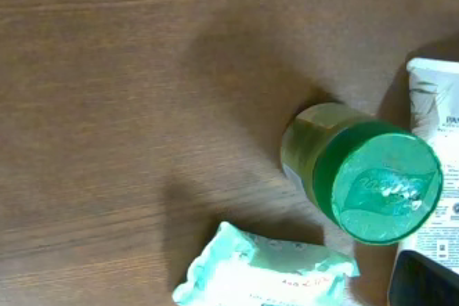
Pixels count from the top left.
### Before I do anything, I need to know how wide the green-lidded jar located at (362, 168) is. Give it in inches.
2.4in

